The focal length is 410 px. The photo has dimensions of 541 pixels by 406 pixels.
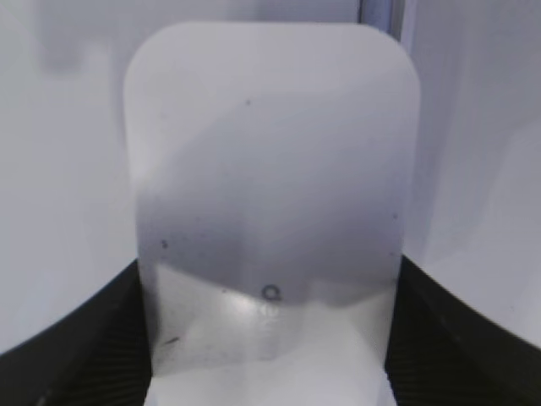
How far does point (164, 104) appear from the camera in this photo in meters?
0.087

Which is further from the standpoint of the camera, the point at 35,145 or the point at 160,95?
the point at 35,145

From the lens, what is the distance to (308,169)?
3.61 inches

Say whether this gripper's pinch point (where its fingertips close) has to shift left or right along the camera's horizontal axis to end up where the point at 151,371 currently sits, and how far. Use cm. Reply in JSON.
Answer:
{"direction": "left", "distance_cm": 2.9}

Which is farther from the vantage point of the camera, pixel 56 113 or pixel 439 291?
pixel 56 113

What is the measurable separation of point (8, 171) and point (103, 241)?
0.118 ft

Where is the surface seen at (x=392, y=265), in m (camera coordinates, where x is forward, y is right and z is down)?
(0.100, 0.029, 0.019)

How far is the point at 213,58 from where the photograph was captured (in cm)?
8.5

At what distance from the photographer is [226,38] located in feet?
0.277

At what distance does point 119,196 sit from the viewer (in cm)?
13.9

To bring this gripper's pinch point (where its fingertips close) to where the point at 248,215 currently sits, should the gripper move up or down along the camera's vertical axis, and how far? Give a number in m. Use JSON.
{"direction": "up", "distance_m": 0.019}

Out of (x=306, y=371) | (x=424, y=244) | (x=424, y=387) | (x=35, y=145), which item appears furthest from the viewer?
(x=424, y=244)

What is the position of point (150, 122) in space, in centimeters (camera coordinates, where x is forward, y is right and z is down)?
(8.8, -2.6, -1.4)

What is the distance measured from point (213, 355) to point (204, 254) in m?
0.029

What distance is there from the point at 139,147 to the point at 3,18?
0.225ft

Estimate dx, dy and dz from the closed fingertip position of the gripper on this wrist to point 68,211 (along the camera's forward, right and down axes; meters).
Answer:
(0.017, -0.066, -0.017)

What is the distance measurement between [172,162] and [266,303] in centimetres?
4.0

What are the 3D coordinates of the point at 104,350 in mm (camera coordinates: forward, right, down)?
(76, -30, 29)

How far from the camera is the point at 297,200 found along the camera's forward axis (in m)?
0.093

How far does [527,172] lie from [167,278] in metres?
0.150

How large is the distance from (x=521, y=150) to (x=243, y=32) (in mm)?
134

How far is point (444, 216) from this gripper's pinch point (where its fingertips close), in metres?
0.087

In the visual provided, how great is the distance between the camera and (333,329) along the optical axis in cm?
10.5

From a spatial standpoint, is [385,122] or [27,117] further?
[27,117]

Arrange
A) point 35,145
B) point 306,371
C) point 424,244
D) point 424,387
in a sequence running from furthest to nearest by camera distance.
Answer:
point 424,244
point 35,145
point 306,371
point 424,387

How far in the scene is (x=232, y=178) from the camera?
0.299ft

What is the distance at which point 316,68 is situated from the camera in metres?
0.087
